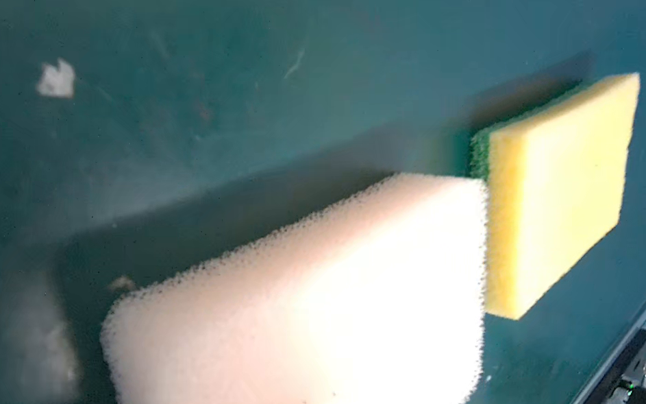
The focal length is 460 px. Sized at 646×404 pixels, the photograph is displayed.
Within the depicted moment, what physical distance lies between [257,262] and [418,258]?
44mm

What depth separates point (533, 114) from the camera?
19.8 cm

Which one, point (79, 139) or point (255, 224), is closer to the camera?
point (79, 139)

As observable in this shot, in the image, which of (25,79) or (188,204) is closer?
(25,79)

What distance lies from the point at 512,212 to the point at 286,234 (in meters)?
0.10

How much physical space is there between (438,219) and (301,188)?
3.6cm

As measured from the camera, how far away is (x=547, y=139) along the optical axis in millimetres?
182

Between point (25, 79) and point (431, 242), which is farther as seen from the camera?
point (431, 242)

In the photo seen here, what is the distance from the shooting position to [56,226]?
0.259 ft

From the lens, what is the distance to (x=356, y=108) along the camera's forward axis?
13.4 cm

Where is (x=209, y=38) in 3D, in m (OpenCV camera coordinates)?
(-0.024, -0.031, 0.097)

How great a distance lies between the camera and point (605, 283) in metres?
0.35

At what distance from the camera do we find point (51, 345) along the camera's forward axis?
8.0 centimetres

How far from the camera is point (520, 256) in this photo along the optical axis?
0.18m

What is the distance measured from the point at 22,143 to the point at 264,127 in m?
0.05

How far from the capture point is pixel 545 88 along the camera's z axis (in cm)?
22.1

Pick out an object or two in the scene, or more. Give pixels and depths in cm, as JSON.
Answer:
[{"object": "yellow sponge", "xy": [553, 194], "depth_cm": 19.3}]

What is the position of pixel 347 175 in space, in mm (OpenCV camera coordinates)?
(6, -6, 136)
